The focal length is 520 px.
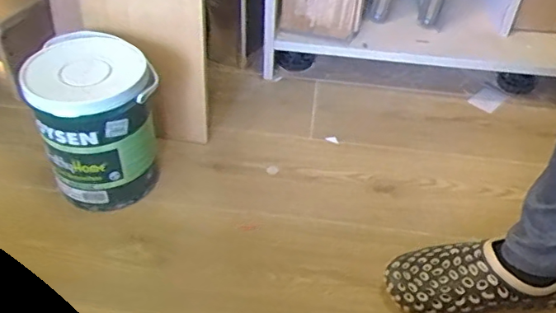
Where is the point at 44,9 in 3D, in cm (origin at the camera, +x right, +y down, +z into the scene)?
(-43.0, -27.1, 94.7)

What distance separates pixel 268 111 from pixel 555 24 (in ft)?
2.06

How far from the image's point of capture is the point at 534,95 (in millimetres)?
1083

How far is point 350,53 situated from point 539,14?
404 mm

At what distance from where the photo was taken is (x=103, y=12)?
80.0 cm

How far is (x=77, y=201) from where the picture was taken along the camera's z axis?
0.80 m

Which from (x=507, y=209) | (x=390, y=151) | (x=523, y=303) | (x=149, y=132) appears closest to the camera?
(x=523, y=303)

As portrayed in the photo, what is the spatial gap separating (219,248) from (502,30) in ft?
2.43

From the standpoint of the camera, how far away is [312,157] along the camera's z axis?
3.035 feet

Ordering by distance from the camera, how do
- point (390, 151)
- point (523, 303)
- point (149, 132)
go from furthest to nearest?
point (390, 151) > point (149, 132) > point (523, 303)

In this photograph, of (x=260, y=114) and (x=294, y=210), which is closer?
(x=294, y=210)

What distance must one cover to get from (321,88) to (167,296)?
53.8cm

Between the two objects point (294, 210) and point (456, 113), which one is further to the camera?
point (456, 113)

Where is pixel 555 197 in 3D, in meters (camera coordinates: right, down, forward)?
(0.331, 0.049, 0.615)

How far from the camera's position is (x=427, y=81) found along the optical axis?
1113 millimetres

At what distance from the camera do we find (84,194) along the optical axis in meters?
0.79

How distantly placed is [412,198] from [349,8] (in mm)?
391

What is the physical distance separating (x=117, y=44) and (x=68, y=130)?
0.568 ft

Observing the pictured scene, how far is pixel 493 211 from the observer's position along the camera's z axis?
85.3 centimetres

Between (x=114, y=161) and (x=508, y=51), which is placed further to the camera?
(x=508, y=51)

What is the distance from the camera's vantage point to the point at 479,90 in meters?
1.10

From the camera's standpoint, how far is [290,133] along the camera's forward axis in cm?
97.2

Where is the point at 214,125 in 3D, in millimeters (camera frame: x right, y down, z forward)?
(-119, -57, 957)
